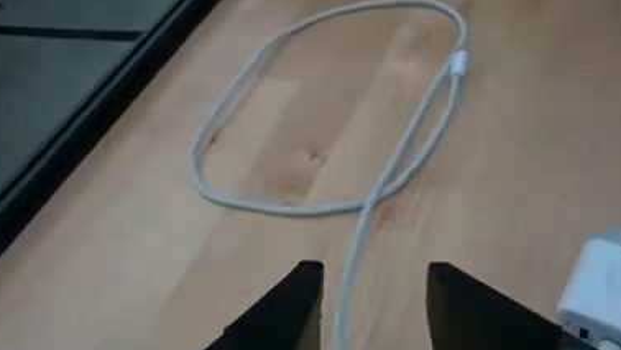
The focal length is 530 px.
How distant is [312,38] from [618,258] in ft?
0.821

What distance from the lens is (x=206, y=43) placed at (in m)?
0.413

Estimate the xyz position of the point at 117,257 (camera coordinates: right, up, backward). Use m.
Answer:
(-0.106, -0.045, -0.294)

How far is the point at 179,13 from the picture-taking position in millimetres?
423

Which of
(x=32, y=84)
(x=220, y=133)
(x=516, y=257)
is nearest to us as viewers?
(x=516, y=257)

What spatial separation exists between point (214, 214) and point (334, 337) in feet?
0.346

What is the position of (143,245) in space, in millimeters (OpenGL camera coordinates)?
(-92, -39, -294)

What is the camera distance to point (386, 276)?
24.1cm

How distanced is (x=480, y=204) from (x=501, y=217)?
0.012 m

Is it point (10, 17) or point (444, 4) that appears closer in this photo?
point (444, 4)

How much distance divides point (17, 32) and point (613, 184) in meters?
2.770

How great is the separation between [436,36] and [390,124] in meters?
0.081

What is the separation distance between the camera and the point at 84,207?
326mm

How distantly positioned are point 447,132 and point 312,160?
76 millimetres

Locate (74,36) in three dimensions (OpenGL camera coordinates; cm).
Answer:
(-100.1, 58.5, -229.1)

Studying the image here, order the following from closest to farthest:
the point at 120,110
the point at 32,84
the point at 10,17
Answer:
1. the point at 120,110
2. the point at 32,84
3. the point at 10,17

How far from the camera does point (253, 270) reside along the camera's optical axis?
26.3 cm

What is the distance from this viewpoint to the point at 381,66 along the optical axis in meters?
0.339

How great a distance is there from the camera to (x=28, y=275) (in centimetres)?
30.2

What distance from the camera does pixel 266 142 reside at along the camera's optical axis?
32.2cm

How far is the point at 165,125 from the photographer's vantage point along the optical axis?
1.178 ft

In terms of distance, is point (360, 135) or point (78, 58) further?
point (78, 58)

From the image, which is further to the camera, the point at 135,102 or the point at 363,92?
the point at 135,102
